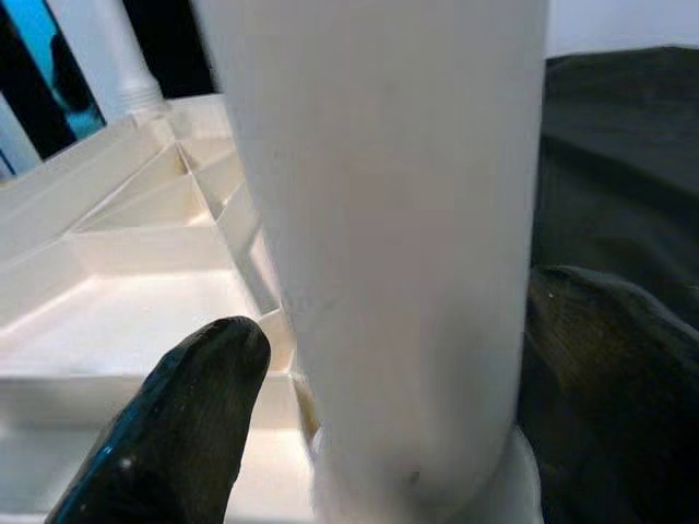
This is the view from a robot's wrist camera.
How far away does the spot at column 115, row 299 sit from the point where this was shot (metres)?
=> 0.248 metres.
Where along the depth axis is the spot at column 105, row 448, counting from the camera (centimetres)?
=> 6.0 centimetres.
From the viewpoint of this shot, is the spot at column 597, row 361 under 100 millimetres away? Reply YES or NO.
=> YES.
